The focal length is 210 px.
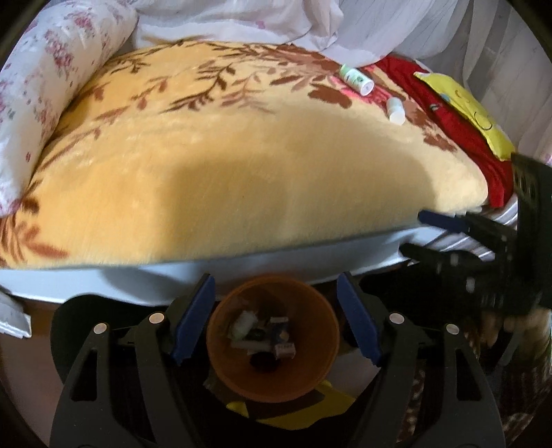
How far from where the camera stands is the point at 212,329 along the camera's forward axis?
312 millimetres

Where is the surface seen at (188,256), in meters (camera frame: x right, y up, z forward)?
(-0.076, -0.028, 0.169)

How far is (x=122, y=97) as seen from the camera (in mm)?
233

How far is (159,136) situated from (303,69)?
1.279ft

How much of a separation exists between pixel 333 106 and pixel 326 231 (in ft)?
0.849

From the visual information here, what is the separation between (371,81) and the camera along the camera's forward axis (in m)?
0.362

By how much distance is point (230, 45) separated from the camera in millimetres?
412

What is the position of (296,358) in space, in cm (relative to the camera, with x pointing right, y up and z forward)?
(4.7, -33.5, 45.2)

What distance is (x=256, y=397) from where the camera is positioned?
10.25 inches

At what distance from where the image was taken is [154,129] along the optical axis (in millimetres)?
186

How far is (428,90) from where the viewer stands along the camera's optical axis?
451 millimetres

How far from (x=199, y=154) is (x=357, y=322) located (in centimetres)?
17.7

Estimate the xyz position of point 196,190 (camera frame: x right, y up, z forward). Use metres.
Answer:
(-0.065, 0.027, 0.161)

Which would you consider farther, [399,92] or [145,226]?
[399,92]

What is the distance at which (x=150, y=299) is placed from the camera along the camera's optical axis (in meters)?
0.407

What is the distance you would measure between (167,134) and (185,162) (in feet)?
0.172

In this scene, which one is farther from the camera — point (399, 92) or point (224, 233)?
point (399, 92)

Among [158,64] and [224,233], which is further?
[158,64]

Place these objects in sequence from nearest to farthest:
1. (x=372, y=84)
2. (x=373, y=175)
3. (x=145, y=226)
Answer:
(x=145, y=226) → (x=373, y=175) → (x=372, y=84)

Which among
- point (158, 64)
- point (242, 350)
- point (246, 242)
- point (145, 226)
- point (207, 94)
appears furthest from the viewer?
point (242, 350)

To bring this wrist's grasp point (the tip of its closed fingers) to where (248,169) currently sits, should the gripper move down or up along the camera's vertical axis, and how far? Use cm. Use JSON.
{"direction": "up", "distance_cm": 8.2}

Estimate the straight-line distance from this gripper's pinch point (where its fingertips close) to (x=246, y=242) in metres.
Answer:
0.060

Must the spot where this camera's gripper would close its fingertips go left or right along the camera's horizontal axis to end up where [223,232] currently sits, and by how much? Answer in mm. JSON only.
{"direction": "left", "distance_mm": 44}

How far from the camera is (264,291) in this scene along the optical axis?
44.1 centimetres

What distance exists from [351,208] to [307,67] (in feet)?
1.425

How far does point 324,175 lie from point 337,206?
0.031 metres

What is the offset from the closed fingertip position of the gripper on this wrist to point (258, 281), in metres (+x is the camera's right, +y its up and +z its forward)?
(-0.034, -0.068, 0.243)
